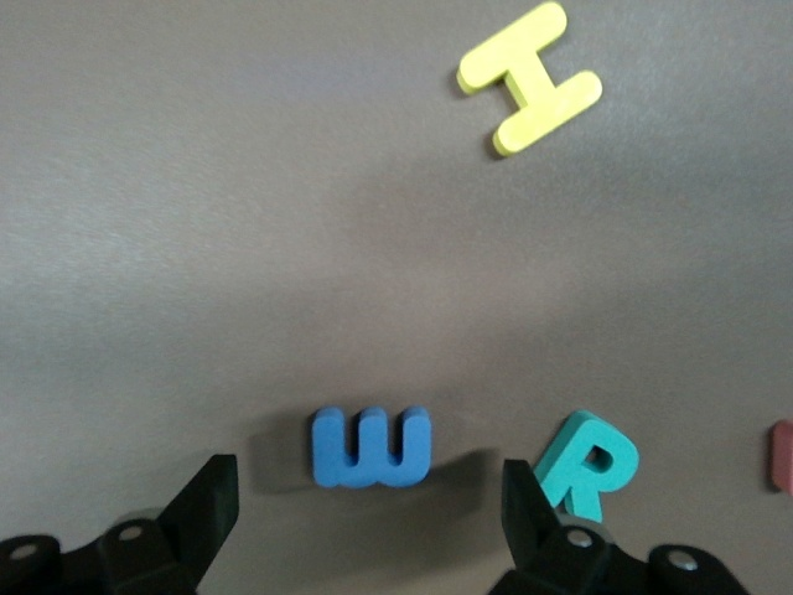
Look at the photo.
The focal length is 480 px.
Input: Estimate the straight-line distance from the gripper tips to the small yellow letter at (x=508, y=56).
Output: 5.5 in
